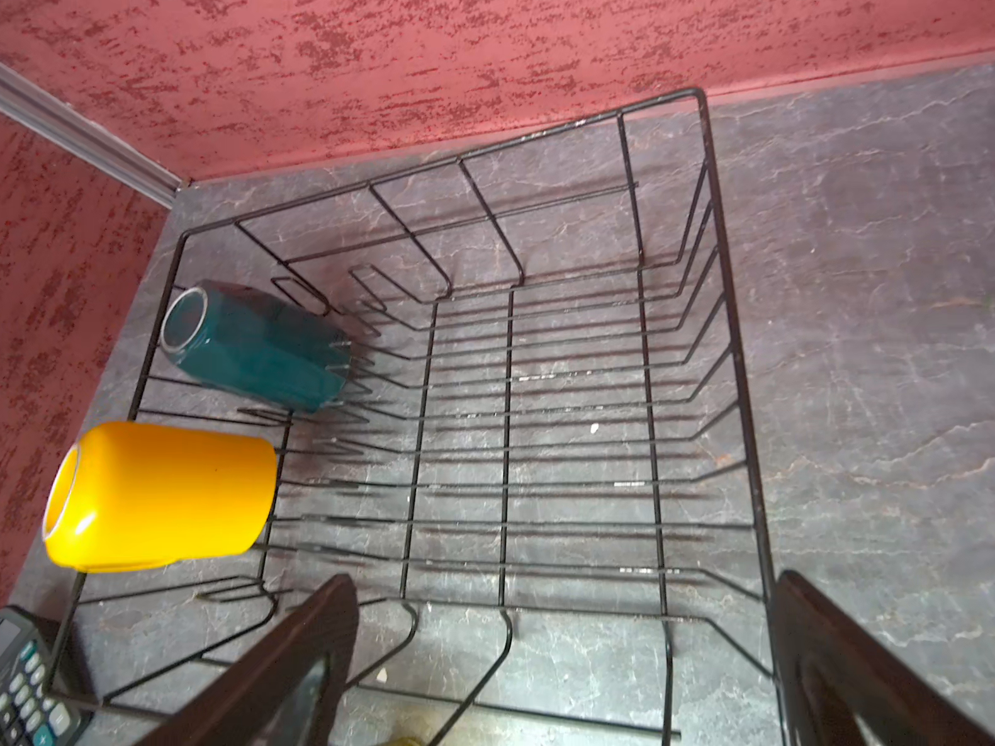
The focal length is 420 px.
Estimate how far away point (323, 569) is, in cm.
36.6
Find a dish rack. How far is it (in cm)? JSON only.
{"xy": [524, 480], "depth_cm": 33.7}
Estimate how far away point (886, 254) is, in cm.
30.5
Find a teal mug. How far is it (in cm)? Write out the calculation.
Location: (247, 343)
Edges: (241, 394), (271, 295)
Apparent size = sqrt((271 - 241)**2 + (394 - 295)**2) = 103 px
True size ~ 7.5 cm
Depth = focal length * true size / apparent size = 420 * 7.5 / 103 = 30.6 cm
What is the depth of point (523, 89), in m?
0.43
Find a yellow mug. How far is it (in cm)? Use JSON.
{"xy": [159, 495], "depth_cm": 25.6}
